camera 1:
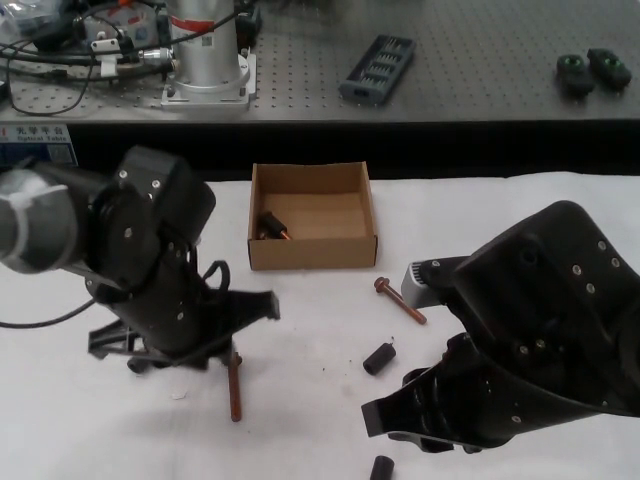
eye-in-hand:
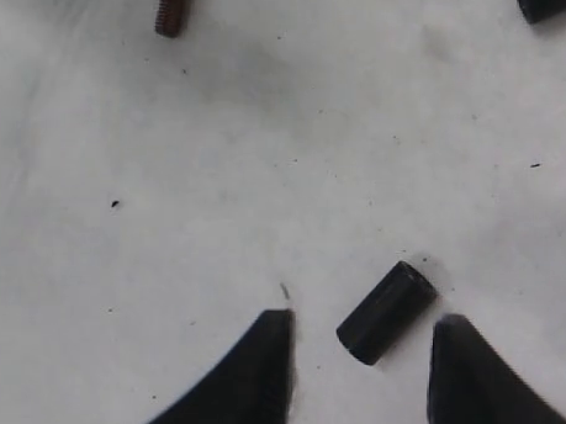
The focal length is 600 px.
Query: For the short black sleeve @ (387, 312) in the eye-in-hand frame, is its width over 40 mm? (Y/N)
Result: N.
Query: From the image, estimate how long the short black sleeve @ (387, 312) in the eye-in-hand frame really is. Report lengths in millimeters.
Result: 36 mm, roughly.
